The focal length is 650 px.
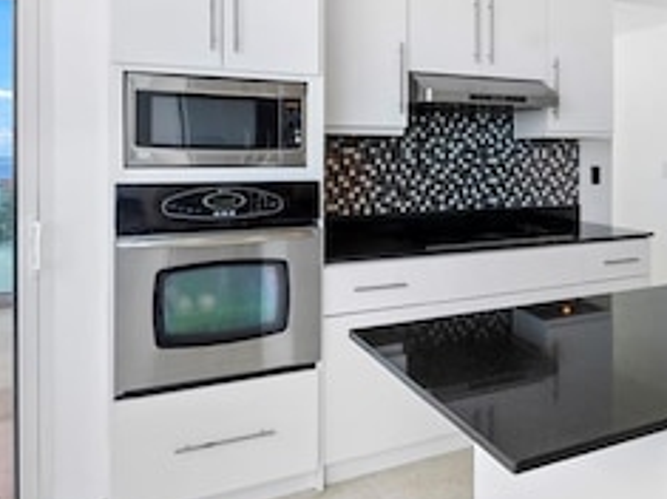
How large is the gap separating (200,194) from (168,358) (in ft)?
1.84

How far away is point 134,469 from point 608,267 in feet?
6.78

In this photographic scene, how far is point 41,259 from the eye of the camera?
243 cm

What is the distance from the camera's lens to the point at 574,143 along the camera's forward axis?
345cm

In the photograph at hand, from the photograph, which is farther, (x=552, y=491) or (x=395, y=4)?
(x=395, y=4)

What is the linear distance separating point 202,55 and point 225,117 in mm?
230

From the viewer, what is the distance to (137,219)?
242cm

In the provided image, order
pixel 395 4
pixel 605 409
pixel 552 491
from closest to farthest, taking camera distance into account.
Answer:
pixel 605 409 → pixel 552 491 → pixel 395 4

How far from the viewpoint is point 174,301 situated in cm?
249

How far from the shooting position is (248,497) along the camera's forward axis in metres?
2.69

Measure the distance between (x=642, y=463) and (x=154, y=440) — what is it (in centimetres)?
181

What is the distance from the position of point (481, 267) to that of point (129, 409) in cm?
136

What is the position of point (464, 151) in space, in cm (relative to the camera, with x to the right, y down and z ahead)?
(69, -51, 327)

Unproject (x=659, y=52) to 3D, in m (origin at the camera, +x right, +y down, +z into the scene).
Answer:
(2.42, -1.44, 4.27)

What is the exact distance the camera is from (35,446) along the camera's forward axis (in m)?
2.51

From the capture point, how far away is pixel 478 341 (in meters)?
1.42

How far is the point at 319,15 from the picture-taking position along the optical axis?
246cm

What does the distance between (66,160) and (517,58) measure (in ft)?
6.32

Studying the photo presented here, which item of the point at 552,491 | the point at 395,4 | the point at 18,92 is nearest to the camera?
the point at 552,491

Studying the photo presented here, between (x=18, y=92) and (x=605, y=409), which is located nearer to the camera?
(x=605, y=409)

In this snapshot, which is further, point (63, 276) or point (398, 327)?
point (63, 276)

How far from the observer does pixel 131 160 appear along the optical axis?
7.84 ft

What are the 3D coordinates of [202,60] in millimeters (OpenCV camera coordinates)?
(-424, -679, 2407)
